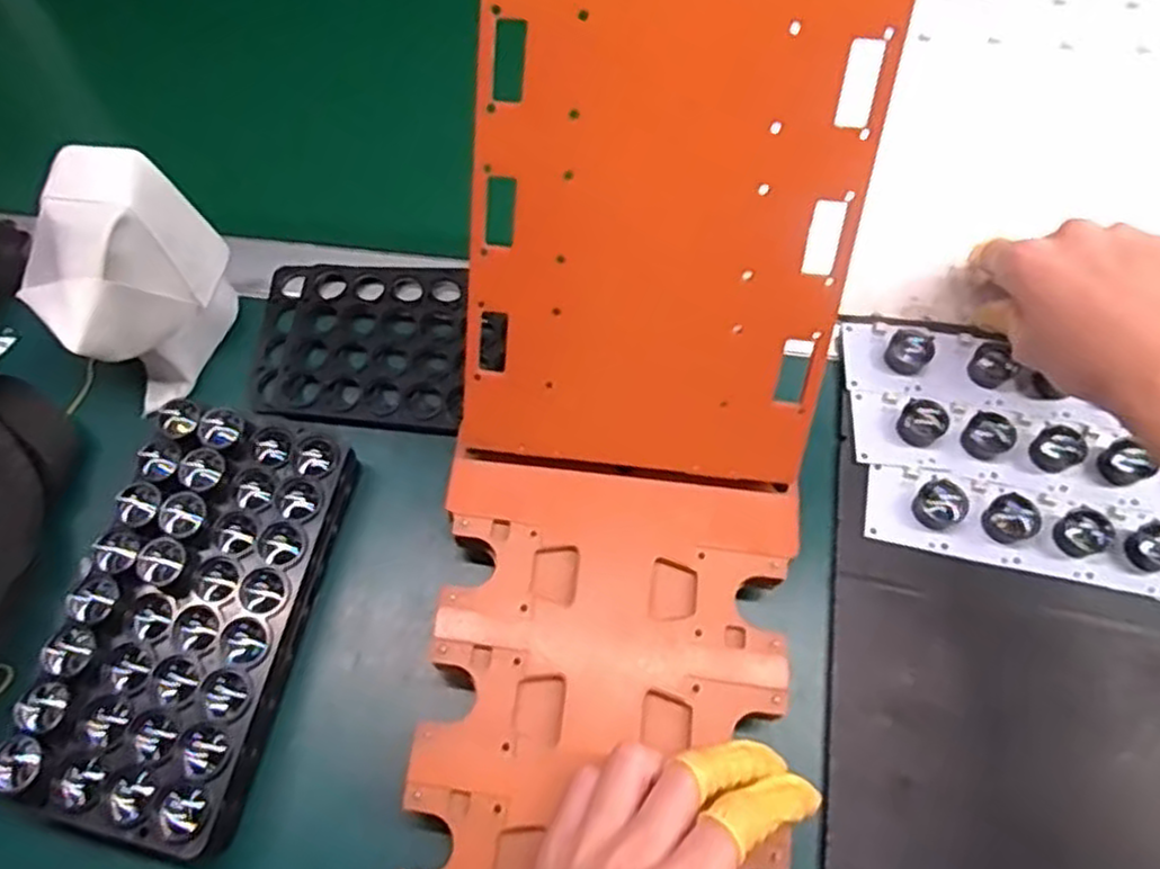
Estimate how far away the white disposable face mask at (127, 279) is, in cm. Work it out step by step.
Edge pixels: (43, 186), (213, 356)
Physical size ≈ 12.8 cm
Apparent size = sqrt((213 - 43)^2 + (356 - 186)^2) = 240 px
Focal length ≈ 800 px
Distance from the camera = focal length * physical size / apparent size = 800 * 12.8 / 240 = 42.7 cm
